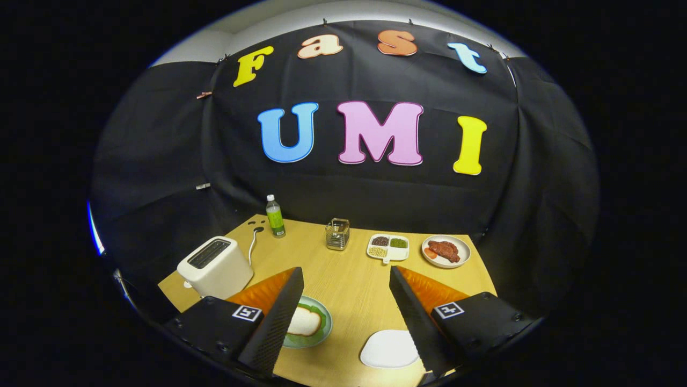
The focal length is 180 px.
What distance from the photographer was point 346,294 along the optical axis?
0.431 m

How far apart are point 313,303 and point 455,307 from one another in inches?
16.43

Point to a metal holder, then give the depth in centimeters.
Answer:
[338, 234], 63.1 centimeters

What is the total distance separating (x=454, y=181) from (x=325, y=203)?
600 mm

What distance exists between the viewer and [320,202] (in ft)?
2.723

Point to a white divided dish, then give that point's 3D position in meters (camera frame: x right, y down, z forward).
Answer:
(388, 248), at (0.144, 0.197, 0.605)

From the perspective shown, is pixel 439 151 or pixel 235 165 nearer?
pixel 439 151

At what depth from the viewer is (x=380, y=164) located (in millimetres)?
701

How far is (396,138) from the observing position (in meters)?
0.642

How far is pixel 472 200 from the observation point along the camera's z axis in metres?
0.671

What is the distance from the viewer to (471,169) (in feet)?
2.031

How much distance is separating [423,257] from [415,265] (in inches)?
2.26

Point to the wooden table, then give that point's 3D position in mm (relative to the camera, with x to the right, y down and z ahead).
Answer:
(348, 290), at (0, 298, 448)

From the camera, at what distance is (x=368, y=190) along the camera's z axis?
0.756 metres

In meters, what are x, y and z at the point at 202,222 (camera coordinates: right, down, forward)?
(-0.924, 0.161, 0.821)

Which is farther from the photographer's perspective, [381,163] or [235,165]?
[235,165]

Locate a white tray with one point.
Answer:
(389, 348)

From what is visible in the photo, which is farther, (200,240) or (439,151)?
(200,240)

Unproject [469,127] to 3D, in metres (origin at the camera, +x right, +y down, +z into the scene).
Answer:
(0.505, -0.350, 0.547)

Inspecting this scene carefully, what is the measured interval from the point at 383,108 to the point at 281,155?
0.519 meters

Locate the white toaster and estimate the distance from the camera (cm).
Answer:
[214,266], 31.3 cm

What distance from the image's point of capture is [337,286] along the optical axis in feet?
1.522

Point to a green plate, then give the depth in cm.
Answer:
(325, 322), 31.6 cm
